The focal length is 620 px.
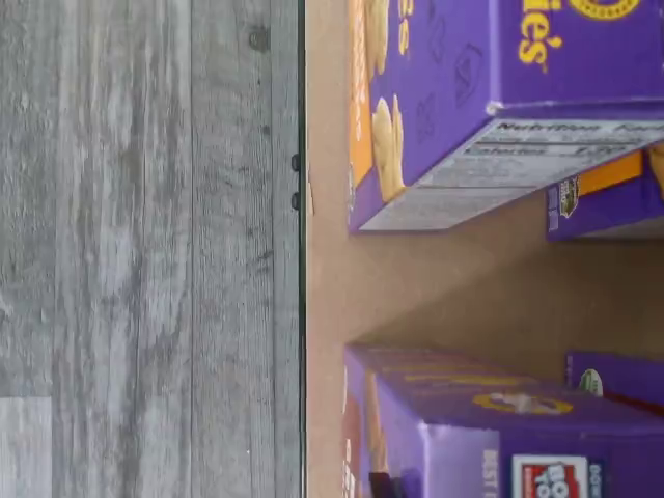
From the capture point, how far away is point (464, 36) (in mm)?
124

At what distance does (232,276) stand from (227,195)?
4.8cm

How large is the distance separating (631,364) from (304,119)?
18.7cm

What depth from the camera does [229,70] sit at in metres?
0.38

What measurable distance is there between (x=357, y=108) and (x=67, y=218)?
0.19m

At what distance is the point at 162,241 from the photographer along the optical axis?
1.192ft

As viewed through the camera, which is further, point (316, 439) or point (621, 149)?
point (316, 439)

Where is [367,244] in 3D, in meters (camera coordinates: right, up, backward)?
(0.013, 0.008, -0.309)

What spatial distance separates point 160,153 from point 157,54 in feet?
0.19

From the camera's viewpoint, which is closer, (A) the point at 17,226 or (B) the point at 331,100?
(B) the point at 331,100

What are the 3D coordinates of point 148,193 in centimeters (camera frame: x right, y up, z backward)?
(-11.2, 3.9, -36.4)

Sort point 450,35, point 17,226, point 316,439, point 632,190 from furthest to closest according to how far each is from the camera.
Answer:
point 17,226 > point 316,439 > point 632,190 > point 450,35

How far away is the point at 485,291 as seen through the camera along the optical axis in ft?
1.03

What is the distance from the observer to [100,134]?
14.29 inches

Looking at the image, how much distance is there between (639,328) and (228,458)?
23.3 centimetres

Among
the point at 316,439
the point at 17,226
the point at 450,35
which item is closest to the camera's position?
the point at 450,35

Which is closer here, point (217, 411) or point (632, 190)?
point (632, 190)

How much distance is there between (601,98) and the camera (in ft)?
0.36

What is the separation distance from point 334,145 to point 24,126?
0.18 meters

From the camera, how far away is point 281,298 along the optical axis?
1.213 feet

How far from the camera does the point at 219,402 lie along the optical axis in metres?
0.36

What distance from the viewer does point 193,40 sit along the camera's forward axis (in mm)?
374

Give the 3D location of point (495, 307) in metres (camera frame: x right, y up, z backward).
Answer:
(0.077, -0.024, -0.313)
